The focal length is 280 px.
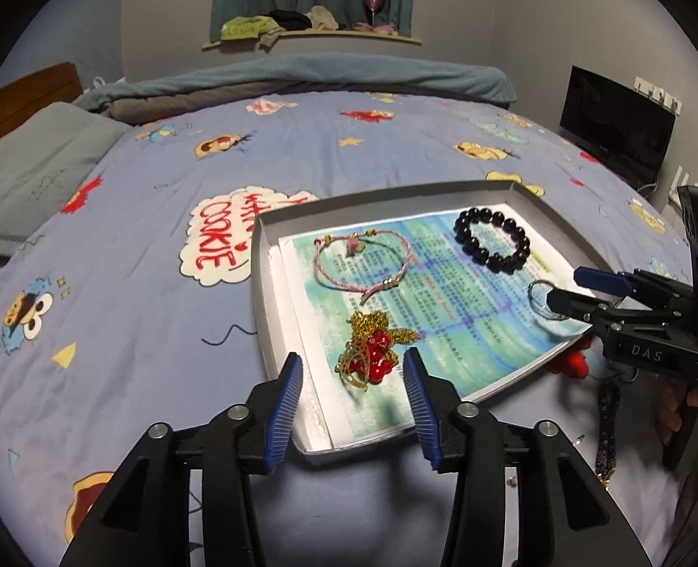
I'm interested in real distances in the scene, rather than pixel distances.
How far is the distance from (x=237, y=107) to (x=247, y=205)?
588 millimetres

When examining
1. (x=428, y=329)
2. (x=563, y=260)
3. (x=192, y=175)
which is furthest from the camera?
(x=192, y=175)

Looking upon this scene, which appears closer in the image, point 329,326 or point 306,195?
point 329,326

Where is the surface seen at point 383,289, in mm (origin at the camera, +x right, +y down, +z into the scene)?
(26, 4, 209)

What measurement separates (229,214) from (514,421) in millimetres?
307

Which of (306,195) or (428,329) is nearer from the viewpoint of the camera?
(428,329)

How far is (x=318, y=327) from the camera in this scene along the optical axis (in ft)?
0.61

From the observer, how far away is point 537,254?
0.24 meters

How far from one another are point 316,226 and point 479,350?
17.0 cm

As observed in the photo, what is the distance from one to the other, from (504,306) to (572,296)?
5.9 cm

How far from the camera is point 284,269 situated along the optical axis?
0.727 ft

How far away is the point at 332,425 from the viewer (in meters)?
0.14

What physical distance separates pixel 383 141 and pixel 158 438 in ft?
1.64

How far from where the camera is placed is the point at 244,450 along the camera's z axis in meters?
0.06

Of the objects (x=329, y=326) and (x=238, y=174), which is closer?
(x=329, y=326)

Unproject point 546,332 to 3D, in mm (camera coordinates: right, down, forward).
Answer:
(155, 38, 178)

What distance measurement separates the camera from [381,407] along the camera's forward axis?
0.15 meters

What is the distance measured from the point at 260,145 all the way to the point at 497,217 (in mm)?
393

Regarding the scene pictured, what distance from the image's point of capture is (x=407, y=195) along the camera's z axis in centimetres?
25.6

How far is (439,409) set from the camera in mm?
77

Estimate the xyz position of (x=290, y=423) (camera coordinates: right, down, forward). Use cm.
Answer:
(-2.1, 5.0, 9.0)

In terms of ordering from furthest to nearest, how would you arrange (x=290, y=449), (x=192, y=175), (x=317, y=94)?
(x=317, y=94) → (x=192, y=175) → (x=290, y=449)

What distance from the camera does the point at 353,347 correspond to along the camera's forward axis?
16.6 centimetres
